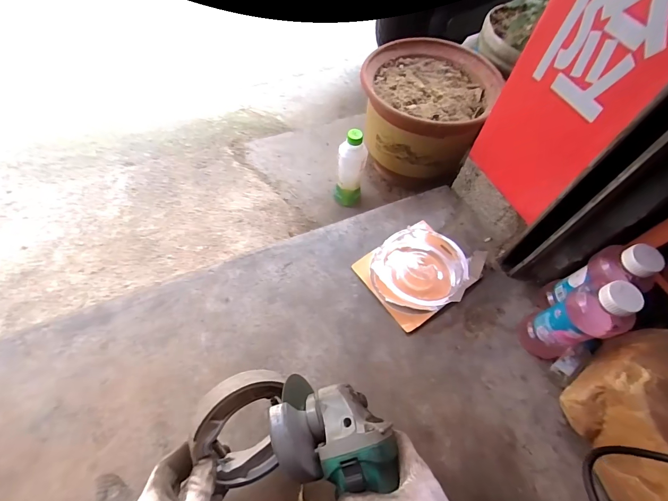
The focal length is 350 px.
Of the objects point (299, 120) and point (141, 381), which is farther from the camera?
point (299, 120)

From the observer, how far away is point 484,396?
54.0 centimetres

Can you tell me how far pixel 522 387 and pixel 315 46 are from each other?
156.9 centimetres

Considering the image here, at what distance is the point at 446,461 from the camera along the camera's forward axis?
1.610ft

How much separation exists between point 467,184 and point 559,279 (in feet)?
0.80

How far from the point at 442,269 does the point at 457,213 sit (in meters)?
0.15

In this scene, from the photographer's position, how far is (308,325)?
585 mm

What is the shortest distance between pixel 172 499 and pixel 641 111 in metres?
0.61

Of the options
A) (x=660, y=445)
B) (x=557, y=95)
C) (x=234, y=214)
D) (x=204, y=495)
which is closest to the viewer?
(x=204, y=495)

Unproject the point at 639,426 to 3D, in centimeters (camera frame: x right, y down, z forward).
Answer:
(36.6, 21.1, 42.0)

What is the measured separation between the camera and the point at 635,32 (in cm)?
36.5

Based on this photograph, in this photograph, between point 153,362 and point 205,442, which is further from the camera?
point 153,362

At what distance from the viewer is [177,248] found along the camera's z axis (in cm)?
67.4

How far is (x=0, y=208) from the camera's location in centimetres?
77.6

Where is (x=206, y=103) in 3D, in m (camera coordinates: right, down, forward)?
(-0.467, -0.539, 1.284)

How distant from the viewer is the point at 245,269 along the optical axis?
0.63 metres

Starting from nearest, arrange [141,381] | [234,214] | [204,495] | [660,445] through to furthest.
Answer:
[204,495], [660,445], [141,381], [234,214]

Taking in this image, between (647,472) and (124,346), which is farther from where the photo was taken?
(124,346)

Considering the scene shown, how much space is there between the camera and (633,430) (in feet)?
1.39

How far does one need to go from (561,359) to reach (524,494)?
0.668ft

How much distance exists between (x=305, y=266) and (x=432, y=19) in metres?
0.99

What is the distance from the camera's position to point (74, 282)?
0.62m

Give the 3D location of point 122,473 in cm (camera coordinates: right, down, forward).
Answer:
(-27.9, 29.5, 46.4)
